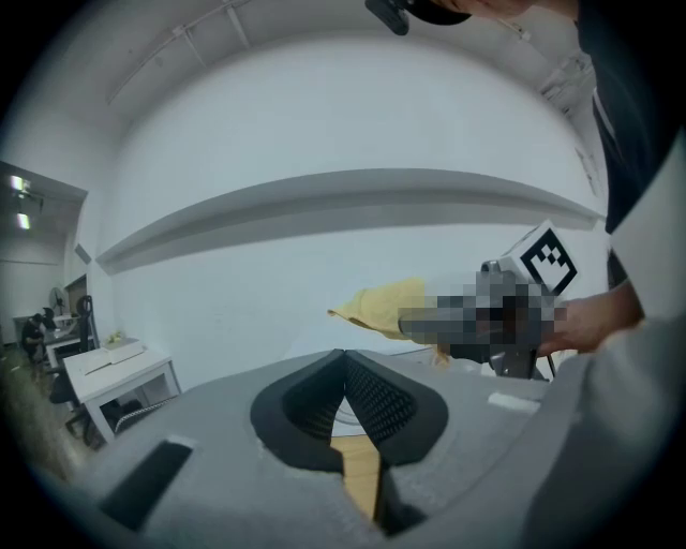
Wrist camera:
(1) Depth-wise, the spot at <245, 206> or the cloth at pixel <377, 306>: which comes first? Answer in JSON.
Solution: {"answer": "cloth at pixel <377, 306>"}
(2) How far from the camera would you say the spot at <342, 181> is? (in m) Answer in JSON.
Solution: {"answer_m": 0.529}
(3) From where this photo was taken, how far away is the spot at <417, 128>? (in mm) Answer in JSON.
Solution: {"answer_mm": 460}
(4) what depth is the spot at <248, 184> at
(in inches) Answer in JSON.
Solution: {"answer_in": 18.7}
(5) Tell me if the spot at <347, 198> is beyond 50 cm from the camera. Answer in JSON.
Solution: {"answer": true}
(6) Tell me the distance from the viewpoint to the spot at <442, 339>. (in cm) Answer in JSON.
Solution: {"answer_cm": 13.8}
